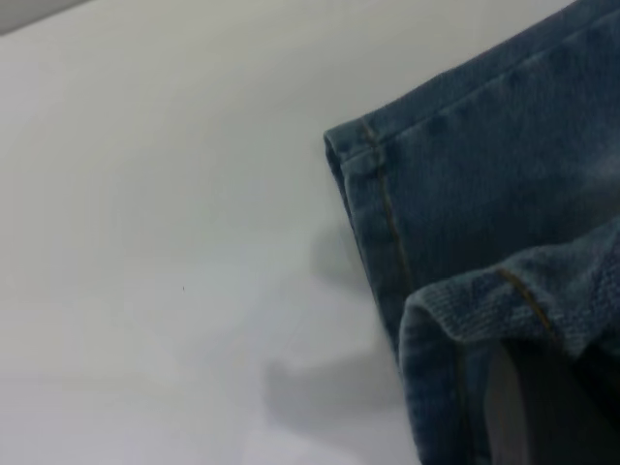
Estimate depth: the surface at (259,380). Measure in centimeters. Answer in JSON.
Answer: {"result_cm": 26.3}
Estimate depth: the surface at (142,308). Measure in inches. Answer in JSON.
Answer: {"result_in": 10.8}
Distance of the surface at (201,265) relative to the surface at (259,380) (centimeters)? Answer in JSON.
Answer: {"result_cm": 5.8}
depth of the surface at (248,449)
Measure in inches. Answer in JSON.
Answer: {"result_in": 10.2}
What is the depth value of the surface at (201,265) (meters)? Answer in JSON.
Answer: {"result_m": 0.273}
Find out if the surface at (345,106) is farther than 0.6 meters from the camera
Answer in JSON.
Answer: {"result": false}
